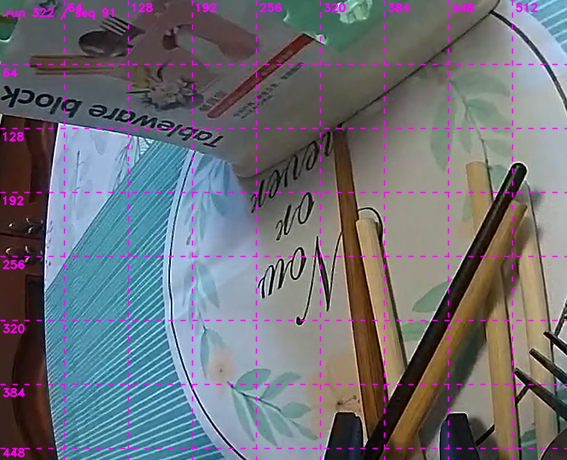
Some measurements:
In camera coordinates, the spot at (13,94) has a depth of 14.7 centimeters.
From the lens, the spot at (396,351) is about 14.2 centimeters away.
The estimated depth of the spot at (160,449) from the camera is 24.2 centimeters.
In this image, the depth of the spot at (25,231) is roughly 61.4 centimeters.
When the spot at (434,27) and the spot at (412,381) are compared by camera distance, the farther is the spot at (434,27).
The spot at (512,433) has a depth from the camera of 10.9 centimeters.
